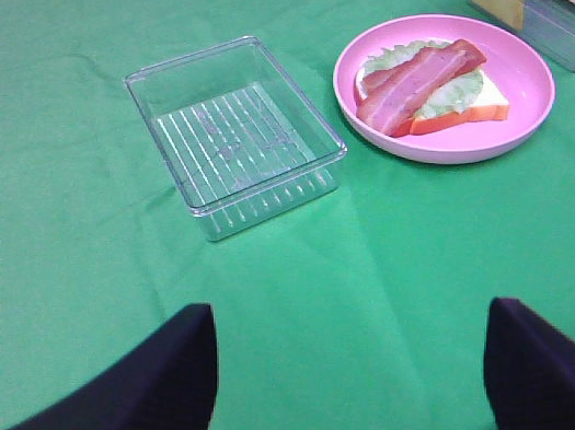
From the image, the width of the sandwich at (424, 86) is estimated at 130 millimetres.
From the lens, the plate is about 557 millimetres away.
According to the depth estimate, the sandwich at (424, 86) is 511 millimetres from the camera.
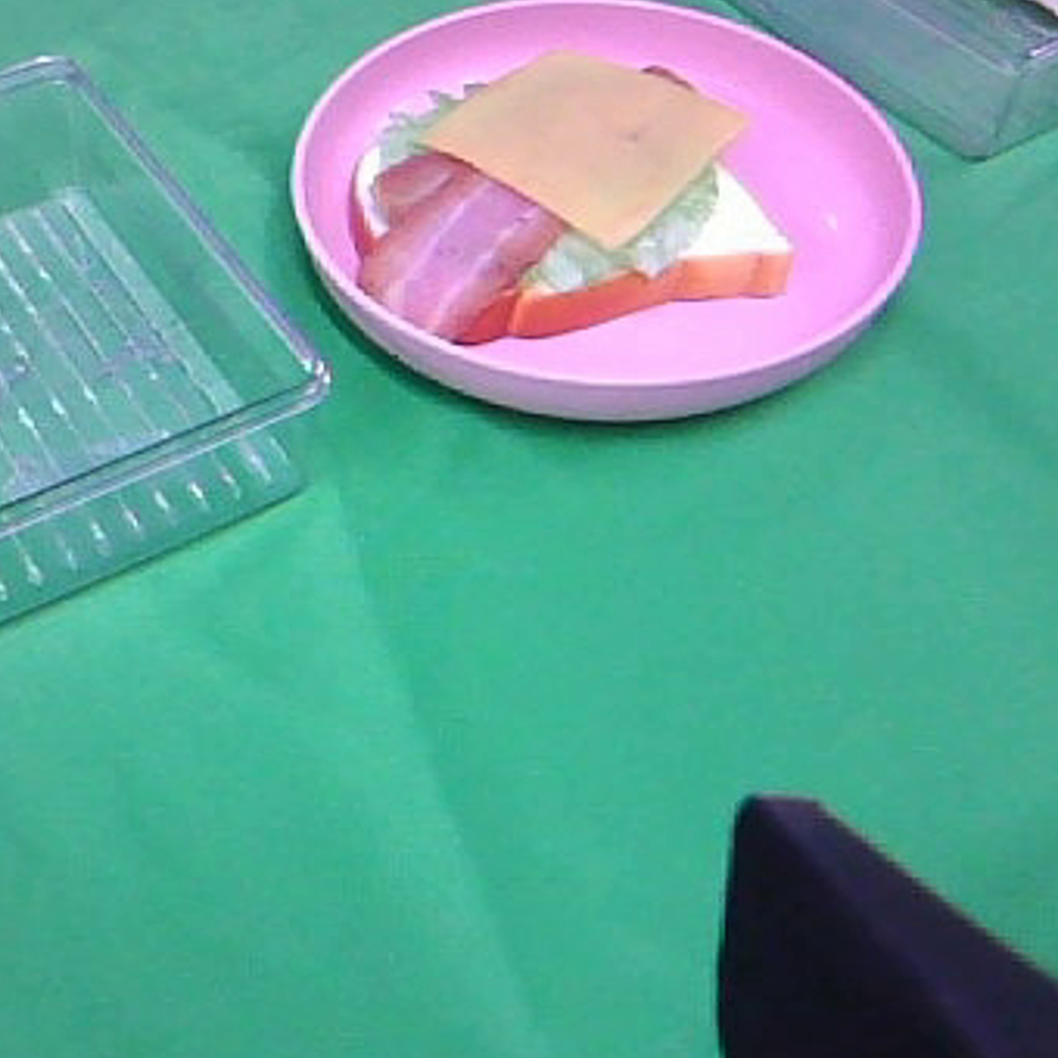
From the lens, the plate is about 550 millimetres away.
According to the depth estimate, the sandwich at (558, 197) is 508 millimetres from the camera.
